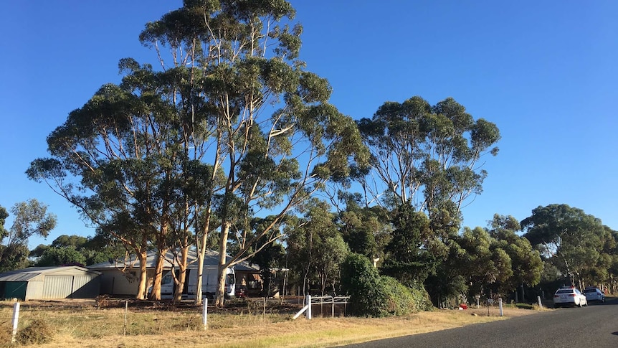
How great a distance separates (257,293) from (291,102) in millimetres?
20604

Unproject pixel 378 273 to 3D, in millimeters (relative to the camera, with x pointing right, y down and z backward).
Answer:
(3414, 4917, -20594)

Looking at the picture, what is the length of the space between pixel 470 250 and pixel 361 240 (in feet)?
27.8

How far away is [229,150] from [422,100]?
2154cm

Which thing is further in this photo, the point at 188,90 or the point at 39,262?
the point at 39,262

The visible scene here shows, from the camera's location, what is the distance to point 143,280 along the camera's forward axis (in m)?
28.2

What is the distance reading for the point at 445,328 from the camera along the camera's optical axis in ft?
52.3

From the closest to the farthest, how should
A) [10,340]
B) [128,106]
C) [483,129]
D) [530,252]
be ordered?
[10,340], [128,106], [530,252], [483,129]

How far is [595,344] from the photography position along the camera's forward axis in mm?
10594

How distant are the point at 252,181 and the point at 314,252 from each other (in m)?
6.68

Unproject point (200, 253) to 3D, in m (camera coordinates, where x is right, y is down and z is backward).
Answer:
(-6.27, 4.59, -24.08)

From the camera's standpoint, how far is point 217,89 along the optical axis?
22.8 metres

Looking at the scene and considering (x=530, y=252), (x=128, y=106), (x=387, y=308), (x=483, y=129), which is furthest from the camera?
(x=483, y=129)

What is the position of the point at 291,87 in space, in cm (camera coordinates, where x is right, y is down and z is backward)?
(-98, -484, -2327)

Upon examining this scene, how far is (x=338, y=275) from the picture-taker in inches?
1066

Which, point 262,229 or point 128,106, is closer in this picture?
point 128,106

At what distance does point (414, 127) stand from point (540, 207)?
41.0m

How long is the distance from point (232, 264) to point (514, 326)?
1537cm

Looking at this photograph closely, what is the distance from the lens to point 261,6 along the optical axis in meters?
24.8

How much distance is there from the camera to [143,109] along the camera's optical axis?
23219mm

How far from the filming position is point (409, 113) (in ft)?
127

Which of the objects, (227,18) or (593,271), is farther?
(593,271)

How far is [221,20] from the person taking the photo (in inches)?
1001
